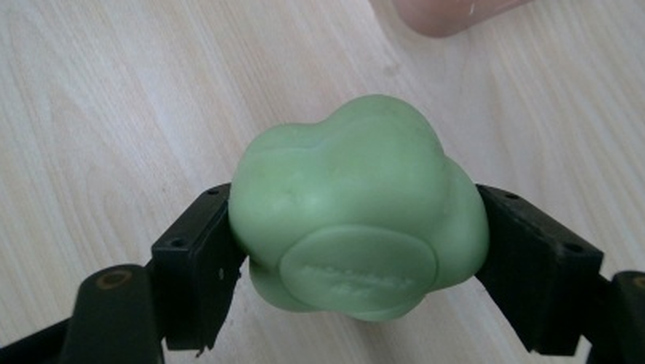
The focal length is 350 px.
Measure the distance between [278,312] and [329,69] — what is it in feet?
0.380

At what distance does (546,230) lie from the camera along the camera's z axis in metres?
0.071

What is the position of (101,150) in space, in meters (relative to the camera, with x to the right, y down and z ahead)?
(-0.102, -0.014, 0.159)

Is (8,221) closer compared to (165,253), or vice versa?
(165,253)

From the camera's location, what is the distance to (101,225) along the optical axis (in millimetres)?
158

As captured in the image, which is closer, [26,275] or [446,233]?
[446,233]

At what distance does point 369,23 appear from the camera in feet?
0.539

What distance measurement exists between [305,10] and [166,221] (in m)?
0.118

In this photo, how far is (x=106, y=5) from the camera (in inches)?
6.27

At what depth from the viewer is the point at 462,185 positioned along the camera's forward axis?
8.1cm

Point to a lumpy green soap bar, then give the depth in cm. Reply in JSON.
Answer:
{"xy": [360, 206], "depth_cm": 6.6}

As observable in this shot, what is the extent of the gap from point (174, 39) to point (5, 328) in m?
0.152

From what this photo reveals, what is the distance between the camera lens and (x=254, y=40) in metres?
0.162

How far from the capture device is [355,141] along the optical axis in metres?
0.070

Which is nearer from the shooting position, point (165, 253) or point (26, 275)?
point (165, 253)

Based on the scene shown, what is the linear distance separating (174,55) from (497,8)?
0.150 m

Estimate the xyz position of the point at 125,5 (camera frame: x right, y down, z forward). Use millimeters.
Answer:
(-92, -82, 160)

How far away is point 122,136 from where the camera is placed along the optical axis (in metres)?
0.159
